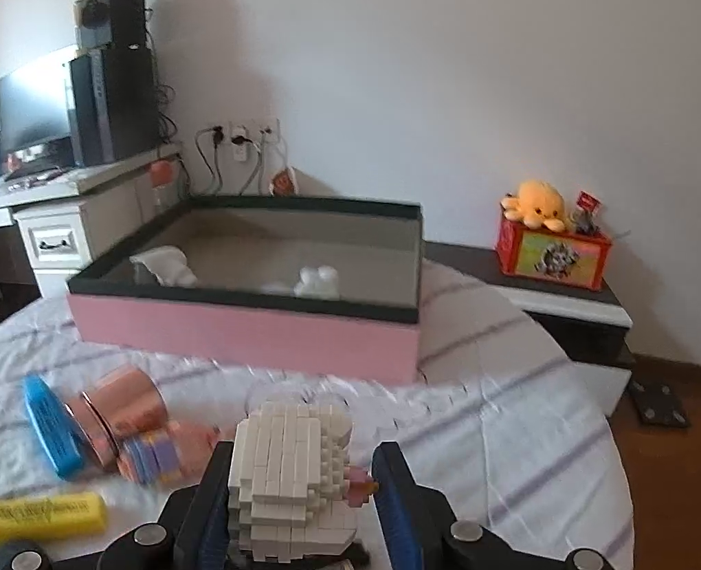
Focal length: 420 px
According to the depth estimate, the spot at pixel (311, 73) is 123 centimeters from the camera.
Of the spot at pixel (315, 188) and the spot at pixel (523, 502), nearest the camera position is the spot at pixel (523, 502).
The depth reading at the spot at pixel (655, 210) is 119 centimeters.
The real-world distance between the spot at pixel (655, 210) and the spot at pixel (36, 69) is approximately 231 centimeters.
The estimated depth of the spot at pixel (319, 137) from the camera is 132 centimeters.
